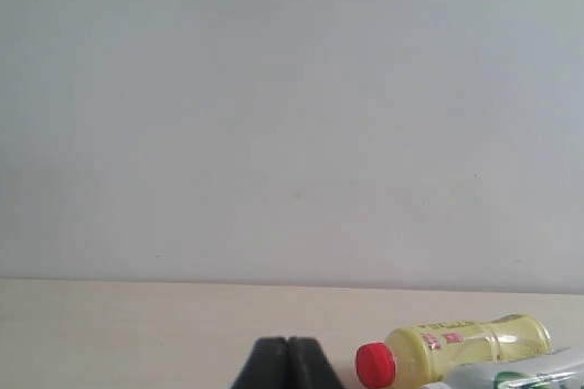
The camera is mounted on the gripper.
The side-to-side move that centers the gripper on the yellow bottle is 11.4 cm to the right.
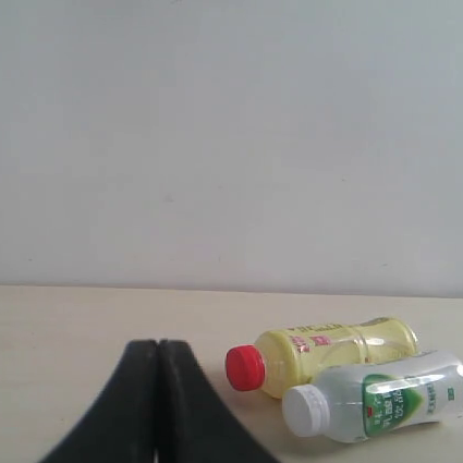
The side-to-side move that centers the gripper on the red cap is 7.8 cm to the right.
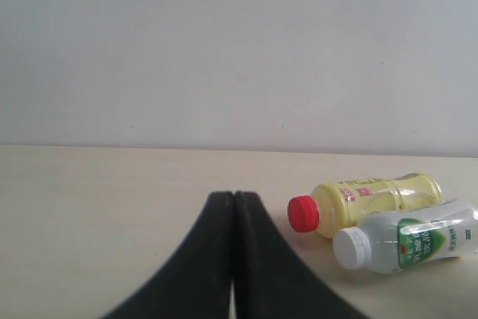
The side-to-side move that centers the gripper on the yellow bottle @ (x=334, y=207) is 11.4 cm to the right.
